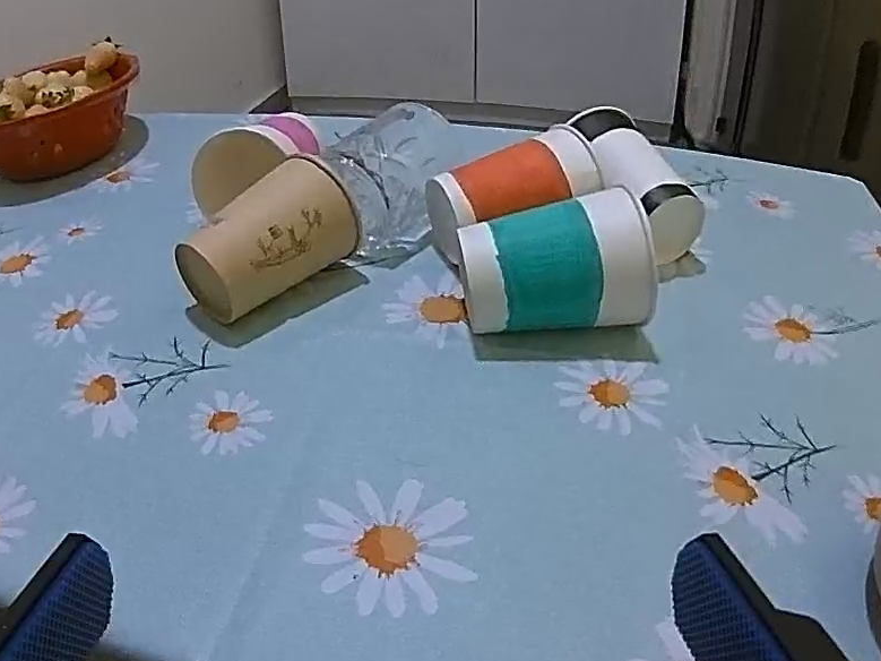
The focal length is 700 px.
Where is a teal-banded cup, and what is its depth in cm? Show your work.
Location: (560, 267)
Opposite edges: (462, 275), (652, 253)
Size in the image = √((652 − 462)² + (275 − 253)²) = 191 px
Real size ≈ 9.2 cm
Distance from the camera = focal length × real size ÷ size in the image = 700 × 9.2 ÷ 191 = 33.7 cm
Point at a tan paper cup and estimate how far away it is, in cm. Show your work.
Location: (290, 225)
Opposite edges: (186, 283), (344, 192)
Size in the image = √((344 − 186)² + (283 − 192)²) = 182 px
Real size ≈ 9.9 cm
Distance from the camera = focal length × real size ÷ size in the image = 700 × 9.9 ÷ 182 = 38.1 cm
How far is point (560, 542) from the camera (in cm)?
25.7
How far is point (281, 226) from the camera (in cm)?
35.8
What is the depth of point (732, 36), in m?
1.148
